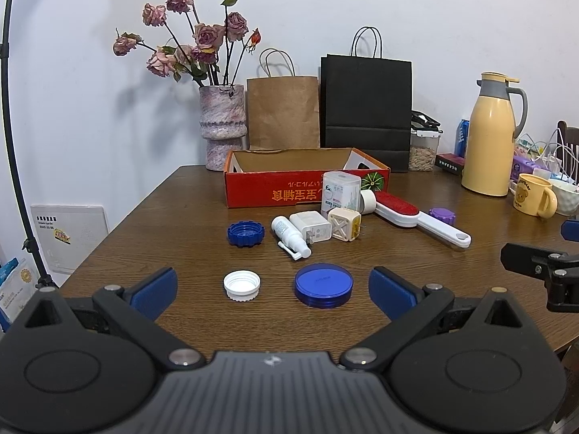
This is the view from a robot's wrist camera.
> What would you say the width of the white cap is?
Somewhere near 1.6 inches.
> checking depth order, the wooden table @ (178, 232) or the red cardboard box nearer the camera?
Looks like the wooden table.
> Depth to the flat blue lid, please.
Looks like 12.7 inches.
